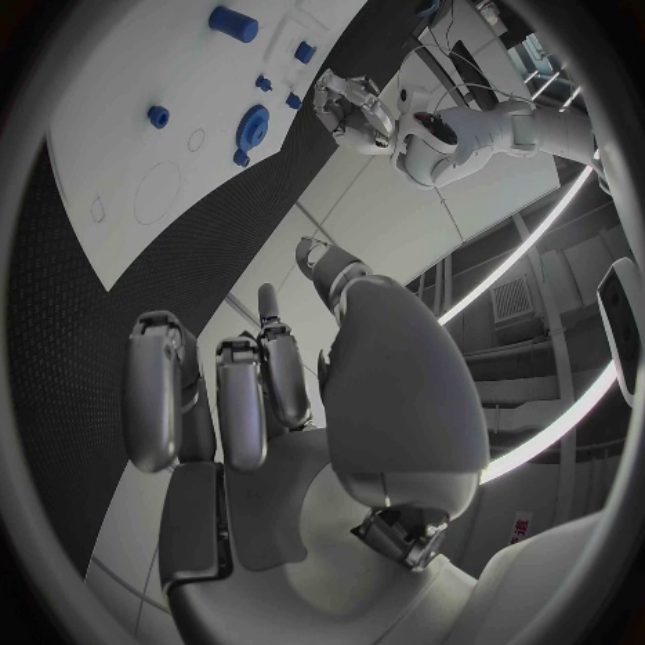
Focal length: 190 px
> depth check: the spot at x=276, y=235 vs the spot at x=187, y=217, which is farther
spot at x=276, y=235
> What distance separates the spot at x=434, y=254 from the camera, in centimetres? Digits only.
139
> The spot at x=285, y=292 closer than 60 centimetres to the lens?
no
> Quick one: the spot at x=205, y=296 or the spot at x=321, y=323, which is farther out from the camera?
spot at x=321, y=323
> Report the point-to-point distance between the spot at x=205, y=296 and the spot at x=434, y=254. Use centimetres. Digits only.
163
